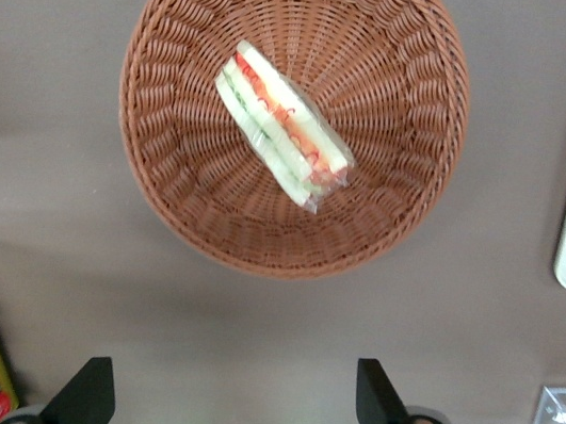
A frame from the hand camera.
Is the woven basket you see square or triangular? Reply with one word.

Round

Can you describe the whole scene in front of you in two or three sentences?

I'm looking down at a plain grey surface with a round, brown woven basket near the top, holding a sandwich in clear wrapping. My two black gripper fingers reach in from the bottom edge. Small parts of other objects show at the sides, including something yellow and red at the lower left and something clear at the lower right.

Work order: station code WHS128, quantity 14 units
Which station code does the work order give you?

The work order gives station code WHS128.

How far is the surface at x=553, y=172 away from the surface at x=243, y=152?

0.306 m

How far apart, point to point, are the basket at x=181, y=183 and the sandwich at x=281, y=128?

0.141 m

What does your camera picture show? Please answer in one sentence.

It shows a wrapped sandwich lying in a round woven basket on a grey surface, with two black gripper fingers at the bottom edge.

